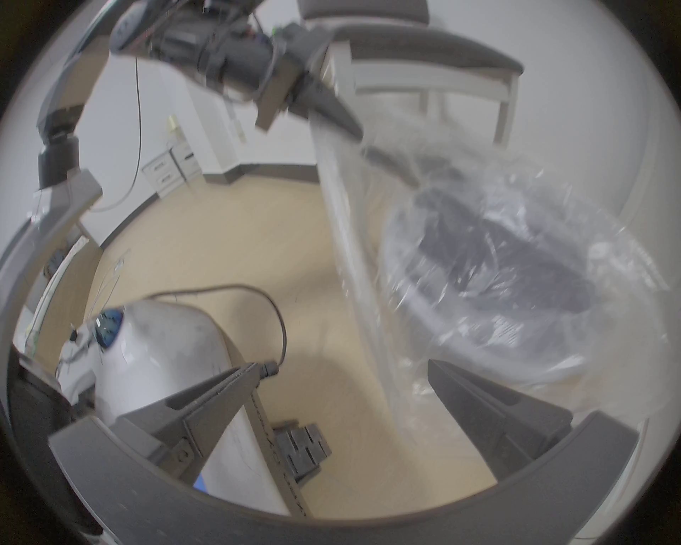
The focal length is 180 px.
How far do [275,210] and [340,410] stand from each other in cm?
70.6

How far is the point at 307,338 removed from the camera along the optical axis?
35.1 cm

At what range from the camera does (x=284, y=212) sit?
2.222ft

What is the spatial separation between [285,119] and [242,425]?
926 millimetres

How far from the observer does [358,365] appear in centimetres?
30.5

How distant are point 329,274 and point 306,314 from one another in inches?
4.55

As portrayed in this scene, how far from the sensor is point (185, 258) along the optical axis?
0.614 meters

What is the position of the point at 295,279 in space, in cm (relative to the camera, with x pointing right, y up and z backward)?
(-11.2, -1.5, -45.4)

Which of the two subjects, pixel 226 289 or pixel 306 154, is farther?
pixel 306 154

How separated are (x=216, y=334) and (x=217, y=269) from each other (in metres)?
0.488

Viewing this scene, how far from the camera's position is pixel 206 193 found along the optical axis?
1.074 metres

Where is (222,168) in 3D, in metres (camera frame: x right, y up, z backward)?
(-0.754, 0.670, -0.953)

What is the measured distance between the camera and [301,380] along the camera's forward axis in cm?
30.0

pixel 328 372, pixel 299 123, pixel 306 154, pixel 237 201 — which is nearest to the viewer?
pixel 328 372

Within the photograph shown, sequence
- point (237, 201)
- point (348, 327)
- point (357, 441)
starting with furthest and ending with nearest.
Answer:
point (237, 201) → point (348, 327) → point (357, 441)

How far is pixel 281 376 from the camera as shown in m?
0.308

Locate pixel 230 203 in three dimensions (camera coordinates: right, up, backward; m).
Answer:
(-0.582, 0.367, -0.850)

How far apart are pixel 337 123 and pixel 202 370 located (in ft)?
0.731

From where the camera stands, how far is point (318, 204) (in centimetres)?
67.0

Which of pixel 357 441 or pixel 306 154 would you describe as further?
pixel 306 154

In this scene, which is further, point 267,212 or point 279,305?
point 267,212

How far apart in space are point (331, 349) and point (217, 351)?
23.5 centimetres

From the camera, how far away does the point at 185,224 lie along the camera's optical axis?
0.823 meters
